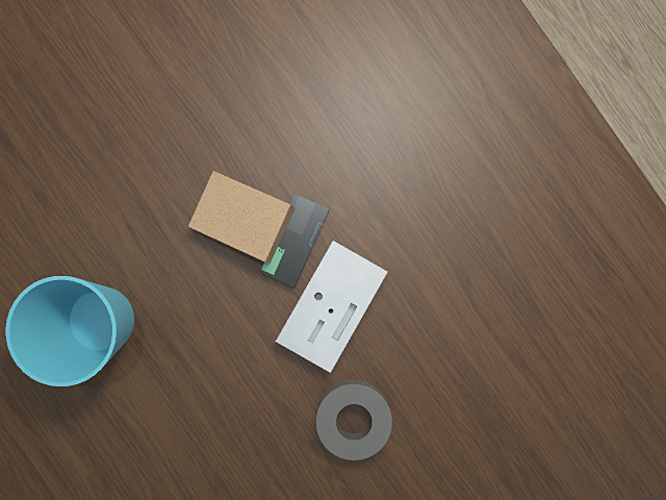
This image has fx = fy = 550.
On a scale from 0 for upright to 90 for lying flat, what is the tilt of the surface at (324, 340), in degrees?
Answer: 89 deg
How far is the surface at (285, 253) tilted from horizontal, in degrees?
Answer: 0 deg
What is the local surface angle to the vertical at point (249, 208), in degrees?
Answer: 82 deg
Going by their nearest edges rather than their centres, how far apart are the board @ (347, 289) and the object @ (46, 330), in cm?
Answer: 13 cm
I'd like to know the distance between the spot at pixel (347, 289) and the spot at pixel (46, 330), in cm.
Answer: 26 cm
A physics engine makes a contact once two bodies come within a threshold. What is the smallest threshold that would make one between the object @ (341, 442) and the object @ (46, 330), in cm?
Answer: 18 cm
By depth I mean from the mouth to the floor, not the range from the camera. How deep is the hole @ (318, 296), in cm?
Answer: 1 cm
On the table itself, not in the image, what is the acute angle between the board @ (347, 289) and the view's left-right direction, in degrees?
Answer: 60 deg
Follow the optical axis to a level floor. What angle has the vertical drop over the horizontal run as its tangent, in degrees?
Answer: 90 deg
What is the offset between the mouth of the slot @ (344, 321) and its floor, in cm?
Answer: 1 cm
